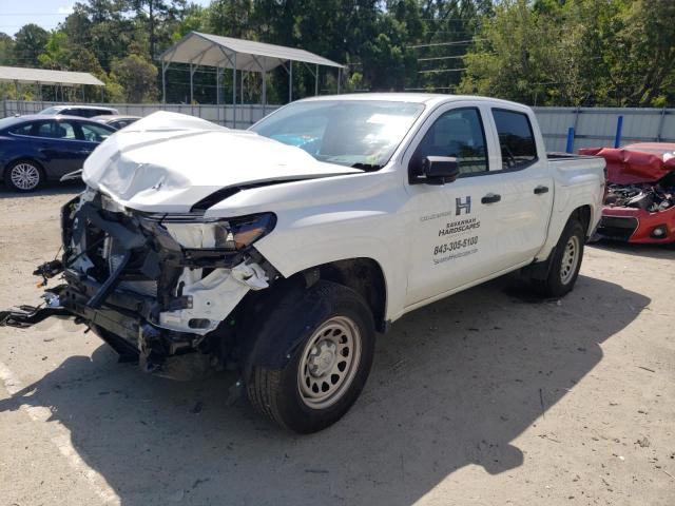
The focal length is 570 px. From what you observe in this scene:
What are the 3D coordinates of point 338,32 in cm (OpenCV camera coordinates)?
(4, -1732, 4481)

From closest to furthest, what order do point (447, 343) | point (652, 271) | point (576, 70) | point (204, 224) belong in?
point (204, 224) → point (447, 343) → point (652, 271) → point (576, 70)

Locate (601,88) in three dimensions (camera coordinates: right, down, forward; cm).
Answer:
(1265, -790, 2738)

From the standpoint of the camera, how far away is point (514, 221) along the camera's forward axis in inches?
193

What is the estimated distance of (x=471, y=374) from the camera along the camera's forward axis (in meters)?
4.32

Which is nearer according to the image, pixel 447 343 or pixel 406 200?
pixel 406 200

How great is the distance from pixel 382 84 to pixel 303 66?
10.4m

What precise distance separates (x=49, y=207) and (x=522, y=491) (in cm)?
967

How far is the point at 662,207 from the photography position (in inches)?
346

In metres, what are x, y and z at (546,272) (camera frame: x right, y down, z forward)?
(2.12, 0.20, 5.80)

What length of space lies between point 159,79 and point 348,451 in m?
64.7

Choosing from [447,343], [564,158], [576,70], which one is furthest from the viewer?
[576,70]

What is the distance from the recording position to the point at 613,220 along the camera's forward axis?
28.7ft

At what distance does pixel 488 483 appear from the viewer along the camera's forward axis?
3068 mm

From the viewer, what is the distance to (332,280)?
369 centimetres

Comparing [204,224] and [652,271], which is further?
[652,271]

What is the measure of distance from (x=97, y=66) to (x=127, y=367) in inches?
2361

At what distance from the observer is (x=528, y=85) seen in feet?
96.6

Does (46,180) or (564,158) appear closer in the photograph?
(564,158)

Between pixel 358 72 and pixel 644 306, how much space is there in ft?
153

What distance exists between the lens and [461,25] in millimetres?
58469

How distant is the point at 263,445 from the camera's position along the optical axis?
130 inches

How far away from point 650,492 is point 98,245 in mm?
3536
